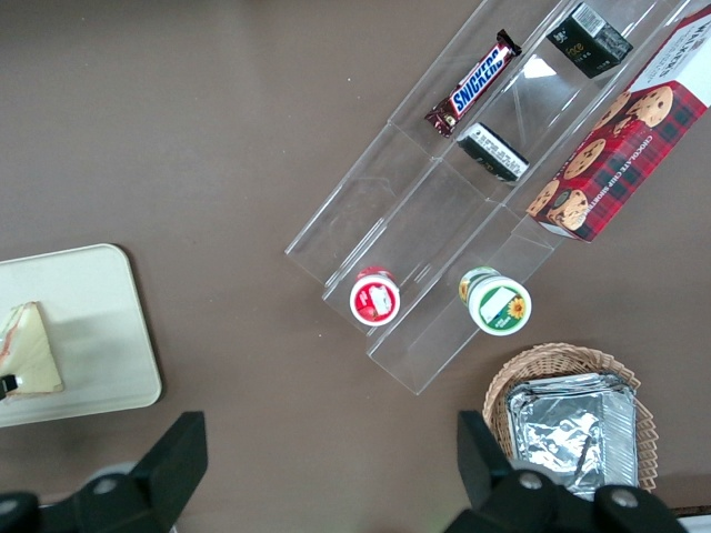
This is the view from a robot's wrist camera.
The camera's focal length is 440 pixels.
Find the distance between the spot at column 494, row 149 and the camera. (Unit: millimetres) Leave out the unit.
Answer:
434
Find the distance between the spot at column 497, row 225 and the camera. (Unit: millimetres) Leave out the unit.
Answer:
538
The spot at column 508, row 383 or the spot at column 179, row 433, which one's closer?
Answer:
spot at column 179, row 433
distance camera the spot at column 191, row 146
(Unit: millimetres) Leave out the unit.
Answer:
596
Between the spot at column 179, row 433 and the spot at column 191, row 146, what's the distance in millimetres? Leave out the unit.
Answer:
547
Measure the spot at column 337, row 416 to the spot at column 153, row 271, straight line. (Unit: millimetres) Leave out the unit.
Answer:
341
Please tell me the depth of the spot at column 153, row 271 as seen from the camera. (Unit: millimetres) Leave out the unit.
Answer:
633
